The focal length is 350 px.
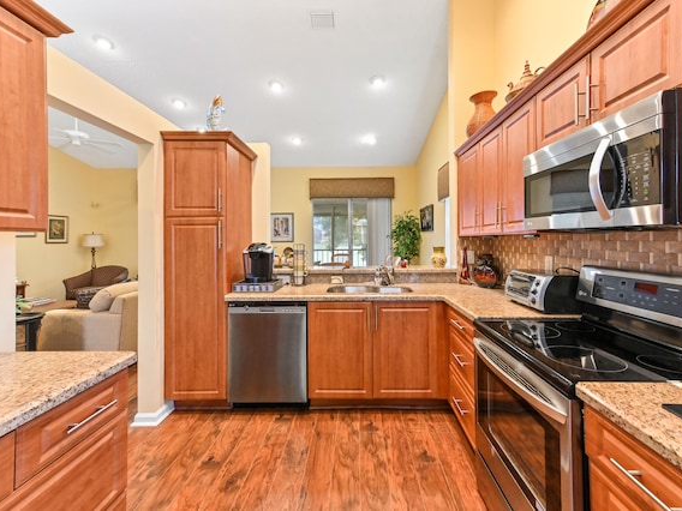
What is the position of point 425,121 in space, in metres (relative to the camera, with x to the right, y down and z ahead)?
(1.38, -2.17, 5.60)

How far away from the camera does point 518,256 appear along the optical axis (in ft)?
8.73

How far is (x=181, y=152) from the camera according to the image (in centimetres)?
264

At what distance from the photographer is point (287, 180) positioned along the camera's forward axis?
23.6 ft

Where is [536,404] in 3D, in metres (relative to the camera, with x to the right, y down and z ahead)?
(0.63, 0.48, 1.11)

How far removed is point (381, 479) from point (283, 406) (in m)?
1.07

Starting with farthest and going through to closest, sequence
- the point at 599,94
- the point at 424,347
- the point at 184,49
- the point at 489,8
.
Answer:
the point at 184,49 → the point at 489,8 → the point at 424,347 → the point at 599,94

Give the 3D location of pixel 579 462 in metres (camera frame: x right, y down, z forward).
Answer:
(0.67, 0.58, 0.96)

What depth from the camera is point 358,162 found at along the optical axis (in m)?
6.95

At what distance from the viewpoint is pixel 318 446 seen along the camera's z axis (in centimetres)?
220

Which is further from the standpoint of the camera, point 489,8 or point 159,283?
point 489,8

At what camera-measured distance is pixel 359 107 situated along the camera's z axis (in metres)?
5.19

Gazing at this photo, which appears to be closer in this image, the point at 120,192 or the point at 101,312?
the point at 101,312

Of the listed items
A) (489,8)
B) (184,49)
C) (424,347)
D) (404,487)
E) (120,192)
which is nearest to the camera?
(404,487)

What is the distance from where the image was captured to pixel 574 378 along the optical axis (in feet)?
3.28

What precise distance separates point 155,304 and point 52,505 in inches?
67.2

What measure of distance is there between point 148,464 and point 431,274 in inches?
98.1

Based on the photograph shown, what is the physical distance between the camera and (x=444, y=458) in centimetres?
205

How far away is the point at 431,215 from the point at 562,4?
360cm

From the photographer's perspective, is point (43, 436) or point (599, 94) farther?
point (599, 94)

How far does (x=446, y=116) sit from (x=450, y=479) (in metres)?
4.44

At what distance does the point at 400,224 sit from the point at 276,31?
3.75 meters

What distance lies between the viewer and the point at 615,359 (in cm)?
117
